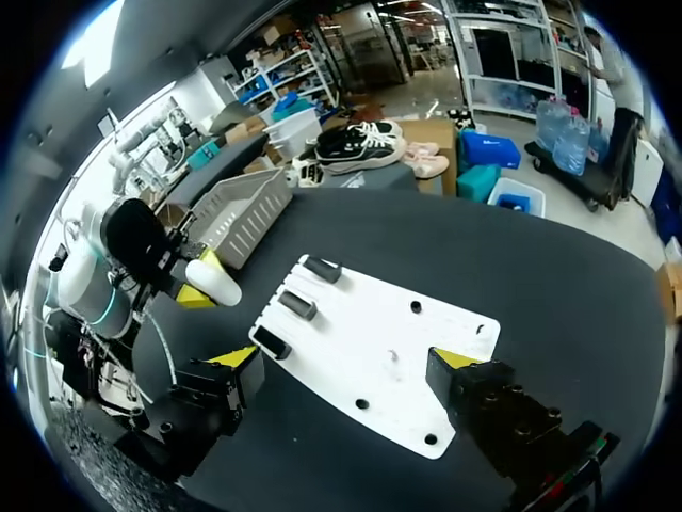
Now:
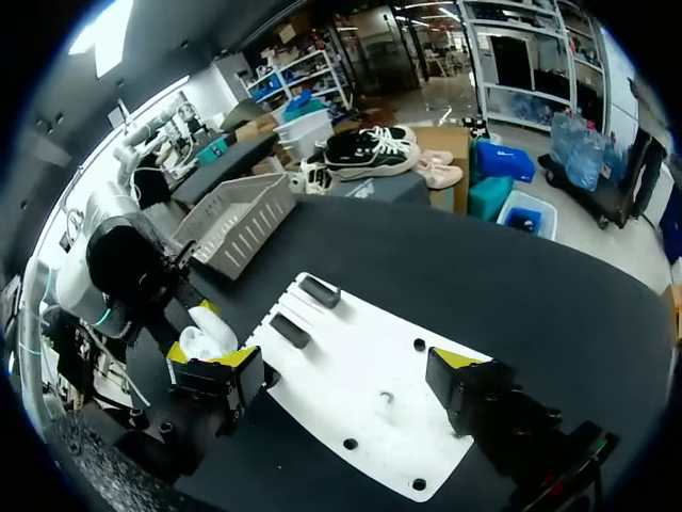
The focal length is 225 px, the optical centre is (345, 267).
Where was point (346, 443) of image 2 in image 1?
[358, 403]
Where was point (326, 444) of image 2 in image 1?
[339, 407]
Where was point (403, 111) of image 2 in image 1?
[390, 106]
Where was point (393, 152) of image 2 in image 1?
[381, 145]
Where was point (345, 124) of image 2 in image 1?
[333, 121]
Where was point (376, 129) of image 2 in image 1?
[363, 125]
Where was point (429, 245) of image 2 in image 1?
[419, 223]
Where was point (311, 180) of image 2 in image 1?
[304, 176]
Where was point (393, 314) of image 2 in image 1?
[391, 283]
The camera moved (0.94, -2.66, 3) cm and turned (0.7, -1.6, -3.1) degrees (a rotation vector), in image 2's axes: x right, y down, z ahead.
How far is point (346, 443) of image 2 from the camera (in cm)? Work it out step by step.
Match in image 1: (358, 403)
Lens distortion: too large to triangulate
Depth: about 16.4 cm
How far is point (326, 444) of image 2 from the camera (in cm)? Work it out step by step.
Match in image 1: (339, 407)
Lens distortion: too large to triangulate
Depth: about 17.5 cm
